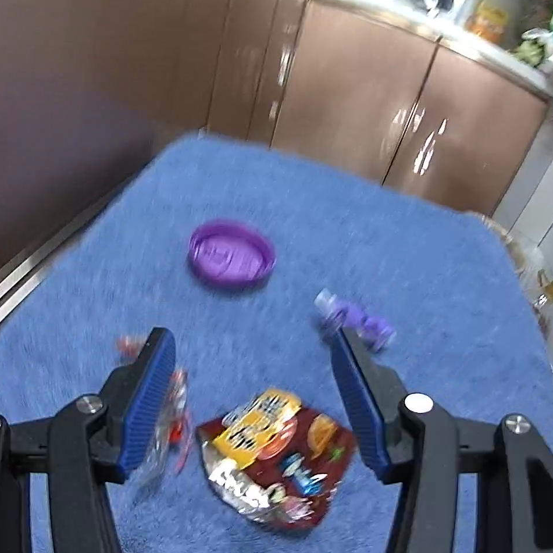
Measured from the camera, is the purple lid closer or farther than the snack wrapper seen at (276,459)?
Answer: farther
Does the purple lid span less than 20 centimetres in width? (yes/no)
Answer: yes
